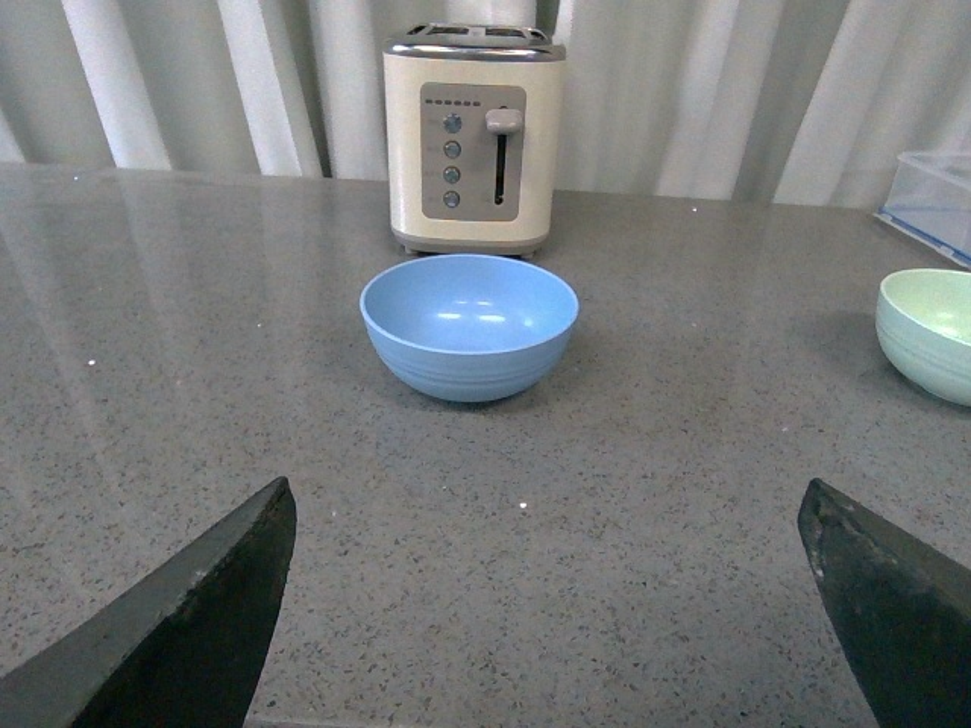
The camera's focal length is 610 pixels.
- Gripper pointing at the blue bowl @ (466, 326) with under 5 cm of offset from its axis? (yes/no)
- no
- Along the approach direction, how far is the blue bowl @ (466, 326) past the fingertips? (in centimetres) Round it.
- 33 cm
